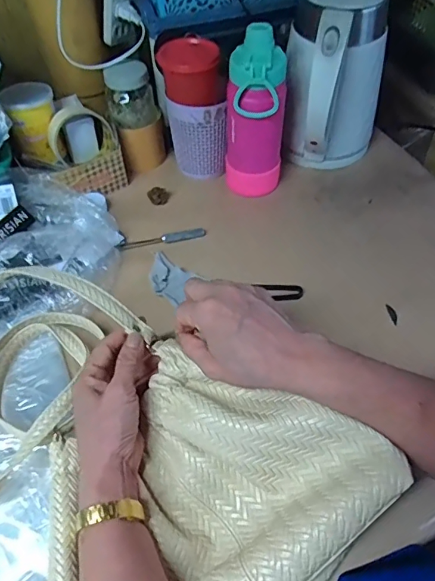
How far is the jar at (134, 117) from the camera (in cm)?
65.2
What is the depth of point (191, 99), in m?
0.587
